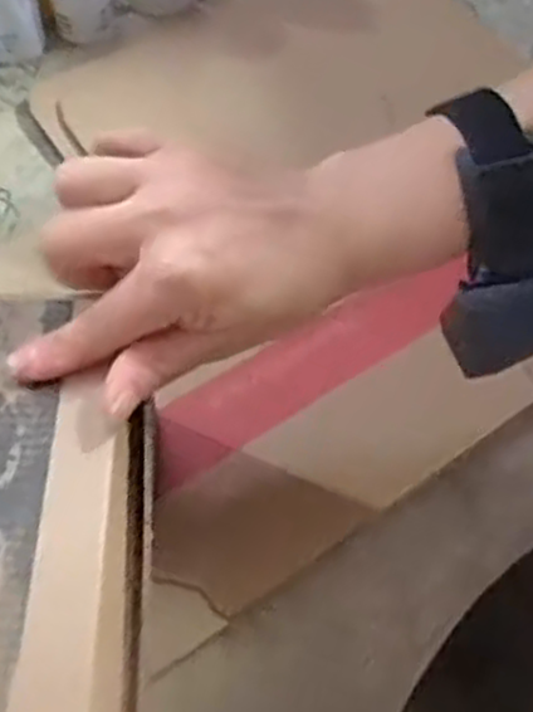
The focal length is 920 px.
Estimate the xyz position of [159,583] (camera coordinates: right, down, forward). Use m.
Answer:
(-0.047, 0.096, 0.426)

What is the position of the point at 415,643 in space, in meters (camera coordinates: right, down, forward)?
(0.069, 0.129, 0.462)

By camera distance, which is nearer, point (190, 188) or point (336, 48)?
point (190, 188)

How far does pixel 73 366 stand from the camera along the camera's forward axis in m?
0.345

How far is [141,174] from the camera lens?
34.1 centimetres

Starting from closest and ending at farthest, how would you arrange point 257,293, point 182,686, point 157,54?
point 257,293 < point 182,686 < point 157,54

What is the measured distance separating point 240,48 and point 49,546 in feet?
1.356

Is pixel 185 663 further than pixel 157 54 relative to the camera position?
No

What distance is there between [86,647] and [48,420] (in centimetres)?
7.8

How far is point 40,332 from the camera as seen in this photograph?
14.33 inches

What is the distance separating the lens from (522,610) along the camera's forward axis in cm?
58.3

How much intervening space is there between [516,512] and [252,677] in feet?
0.488

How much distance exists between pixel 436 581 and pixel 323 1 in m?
0.418

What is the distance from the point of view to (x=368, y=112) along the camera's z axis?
0.603 metres

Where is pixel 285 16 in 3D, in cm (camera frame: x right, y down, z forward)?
(1.4, -24.9, 64.5)

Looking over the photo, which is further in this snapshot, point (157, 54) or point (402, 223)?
point (157, 54)

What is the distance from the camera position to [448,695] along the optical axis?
1.886 ft

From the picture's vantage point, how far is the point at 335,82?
616 millimetres

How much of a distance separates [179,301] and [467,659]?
351 millimetres

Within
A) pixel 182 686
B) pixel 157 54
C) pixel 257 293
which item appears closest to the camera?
pixel 257 293

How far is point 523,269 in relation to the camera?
35.4cm

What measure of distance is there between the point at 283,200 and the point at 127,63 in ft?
1.003

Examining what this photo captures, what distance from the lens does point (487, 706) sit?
0.567 meters
